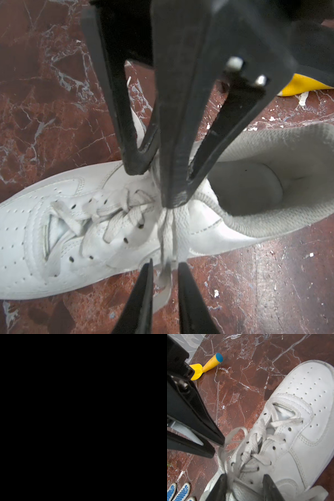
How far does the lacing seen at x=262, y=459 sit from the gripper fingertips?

1.0 inches.

